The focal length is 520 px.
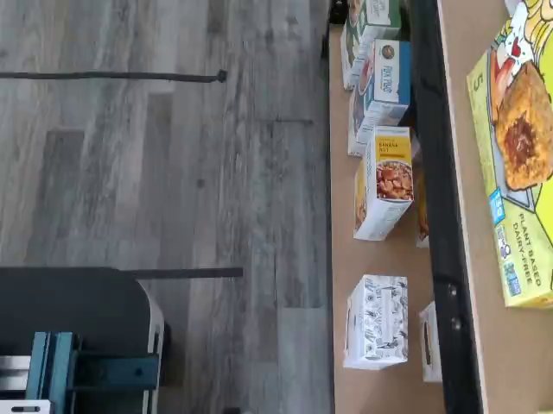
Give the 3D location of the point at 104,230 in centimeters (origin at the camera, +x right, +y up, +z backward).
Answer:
(-36.1, -2.9, -105.5)

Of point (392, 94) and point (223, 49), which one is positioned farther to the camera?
point (223, 49)

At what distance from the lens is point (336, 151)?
3.075ft

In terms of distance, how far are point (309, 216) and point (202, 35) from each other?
0.497 metres

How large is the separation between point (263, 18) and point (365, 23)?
1.484 feet

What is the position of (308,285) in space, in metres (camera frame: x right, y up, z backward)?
(0.049, -0.134, -1.019)

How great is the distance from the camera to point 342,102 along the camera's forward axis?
970 millimetres

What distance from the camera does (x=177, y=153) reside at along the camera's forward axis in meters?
1.106

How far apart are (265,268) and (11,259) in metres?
0.506

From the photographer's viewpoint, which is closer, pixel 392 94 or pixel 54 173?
pixel 392 94

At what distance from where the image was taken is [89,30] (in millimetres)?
1195

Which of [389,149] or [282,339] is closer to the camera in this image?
[389,149]

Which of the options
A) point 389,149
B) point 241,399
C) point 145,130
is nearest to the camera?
point 389,149

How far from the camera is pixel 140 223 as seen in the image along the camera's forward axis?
1.059 metres

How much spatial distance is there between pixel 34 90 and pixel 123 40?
0.736 ft

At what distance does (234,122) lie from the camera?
1.129 meters

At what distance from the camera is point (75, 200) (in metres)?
1.075

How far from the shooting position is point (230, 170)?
1.094 meters

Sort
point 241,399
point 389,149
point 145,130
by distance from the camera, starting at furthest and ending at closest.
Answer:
point 145,130 > point 241,399 > point 389,149

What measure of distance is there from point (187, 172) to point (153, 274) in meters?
0.223

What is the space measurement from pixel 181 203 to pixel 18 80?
0.478m

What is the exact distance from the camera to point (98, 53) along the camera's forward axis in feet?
3.866

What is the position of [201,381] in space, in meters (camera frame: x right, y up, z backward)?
(-0.152, -0.305, -0.966)
